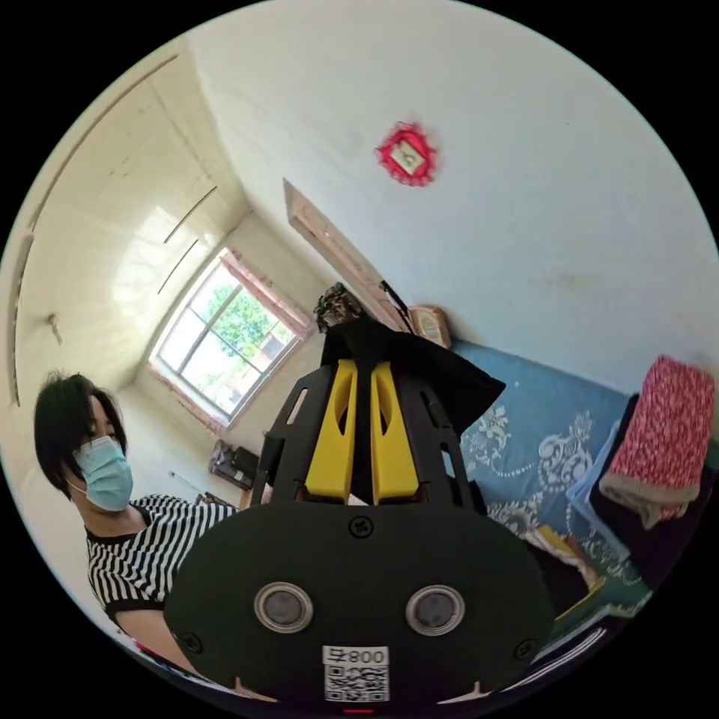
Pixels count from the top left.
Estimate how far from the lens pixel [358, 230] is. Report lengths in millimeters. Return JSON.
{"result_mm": 1205}
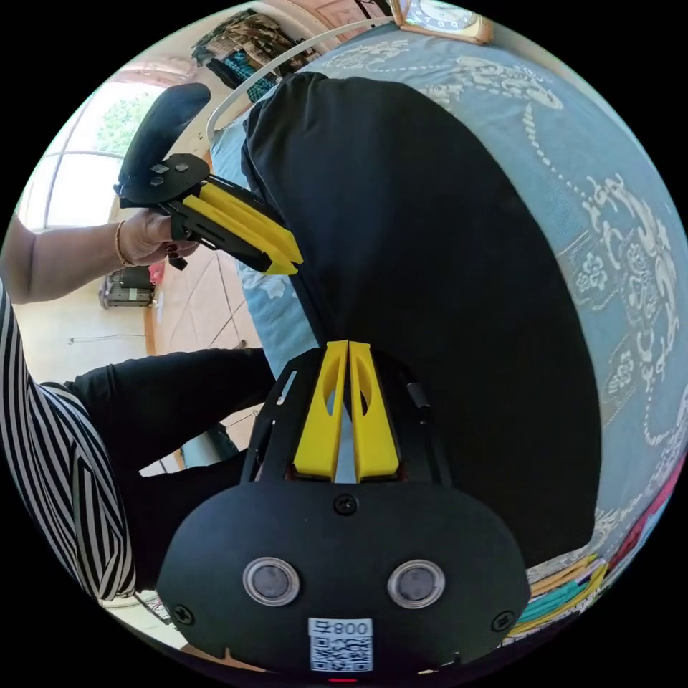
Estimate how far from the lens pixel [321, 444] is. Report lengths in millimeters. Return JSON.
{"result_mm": 67}
